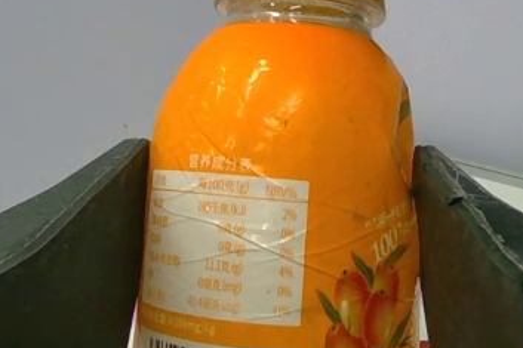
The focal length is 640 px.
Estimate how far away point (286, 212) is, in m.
0.114
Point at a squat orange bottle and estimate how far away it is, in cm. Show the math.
Position in the image: (273, 120)
Opposite edges: (150, 168), (412, 171)
Span in the image = √((412 - 150)² + (171 - 168)²) = 262 px
True span ≈ 5.2 cm
Distance = focal length · true span / span in the image = 640 · 5.2 / 262 = 12.7 cm
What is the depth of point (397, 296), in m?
0.121
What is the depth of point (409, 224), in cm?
12.8
